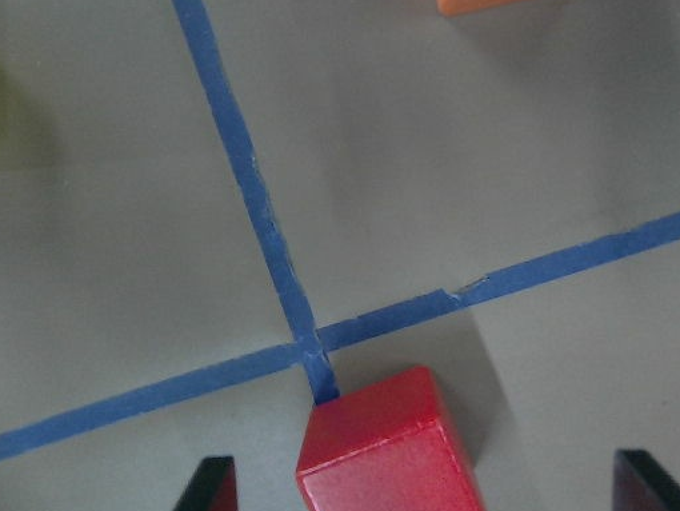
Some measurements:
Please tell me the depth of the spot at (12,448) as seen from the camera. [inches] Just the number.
9.9

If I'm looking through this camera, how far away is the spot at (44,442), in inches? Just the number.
9.8

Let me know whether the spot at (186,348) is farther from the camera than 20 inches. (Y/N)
N.

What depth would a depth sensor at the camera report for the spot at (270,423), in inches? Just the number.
9.5

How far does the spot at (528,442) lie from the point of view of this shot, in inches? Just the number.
9.2

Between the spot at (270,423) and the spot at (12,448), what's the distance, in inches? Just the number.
4.0

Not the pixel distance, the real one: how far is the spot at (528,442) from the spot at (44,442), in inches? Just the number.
7.4

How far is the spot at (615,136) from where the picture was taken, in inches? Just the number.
8.4

